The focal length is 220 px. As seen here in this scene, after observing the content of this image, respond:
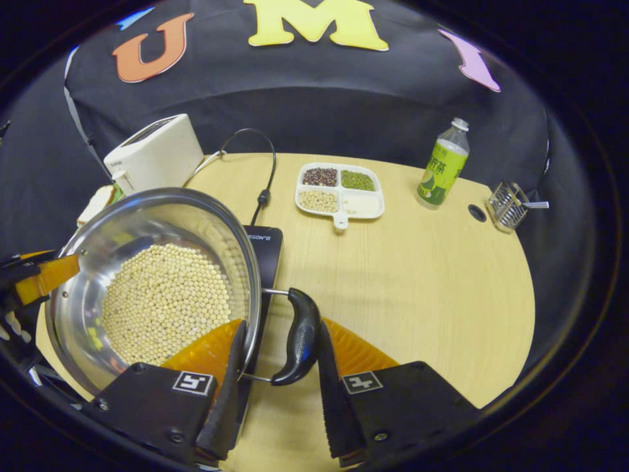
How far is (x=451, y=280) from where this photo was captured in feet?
0.93

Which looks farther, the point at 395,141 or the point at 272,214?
the point at 395,141

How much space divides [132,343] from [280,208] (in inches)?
13.02

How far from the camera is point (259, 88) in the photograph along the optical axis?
0.41 metres

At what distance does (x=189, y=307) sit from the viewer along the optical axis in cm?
17.8

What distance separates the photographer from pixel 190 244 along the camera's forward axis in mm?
219

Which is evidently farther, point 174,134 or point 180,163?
point 180,163

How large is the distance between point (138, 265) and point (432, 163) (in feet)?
1.65

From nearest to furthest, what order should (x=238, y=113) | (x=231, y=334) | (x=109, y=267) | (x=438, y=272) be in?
1. (x=231, y=334)
2. (x=109, y=267)
3. (x=438, y=272)
4. (x=238, y=113)

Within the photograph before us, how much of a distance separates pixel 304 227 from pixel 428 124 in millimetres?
516

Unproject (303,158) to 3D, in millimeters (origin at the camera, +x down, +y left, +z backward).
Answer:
(-209, 20, -474)

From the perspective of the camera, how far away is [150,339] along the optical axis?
14.5 centimetres

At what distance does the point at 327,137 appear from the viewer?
536mm

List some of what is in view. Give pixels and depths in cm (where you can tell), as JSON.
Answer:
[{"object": "wire holder", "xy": [507, 206]}, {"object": "pot", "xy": [117, 242], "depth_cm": 18.2}, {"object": "green bottle", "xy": [441, 164], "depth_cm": 30.0}, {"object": "cooktop", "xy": [265, 246], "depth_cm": 25.3}]

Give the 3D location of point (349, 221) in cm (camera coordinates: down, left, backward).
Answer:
(-2.8, -6.0, -35.4)

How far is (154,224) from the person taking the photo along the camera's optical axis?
0.663 ft

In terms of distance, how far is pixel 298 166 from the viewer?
0.45 metres

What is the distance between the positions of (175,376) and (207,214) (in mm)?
166
